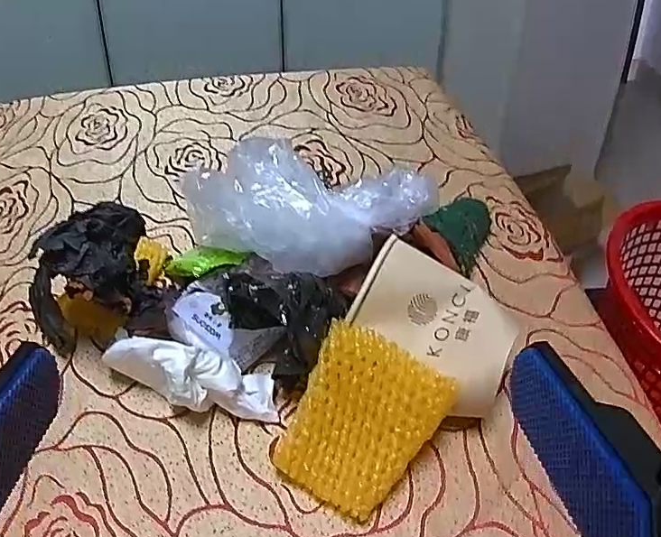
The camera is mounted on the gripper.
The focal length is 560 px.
[request] From the tipped paper cup @ <440, 323>, how far is the white crumpled wrapper @ <191, 373>, in inches?
[reply] My estimate is 4.9 inches.
[request] What's the z-distance of the white crumpled wrapper @ <191, 373> from the camera, in inches?
[reply] 10.1 inches, roughly.
[request] Estimate the camera's range to the spot at pixel <447, 324>. In inches, please.
[reply] Its depth is about 10.9 inches.
[request] Give the depth of the spot at pixel <539, 310> relative to the camera. In inches, please.
[reply] Approximately 13.4 inches.
[request] between the spot at pixel <261, 66> and the spot at pixel <271, 210> which is further from camera
[reply] The farther one is the spot at pixel <261, 66>.
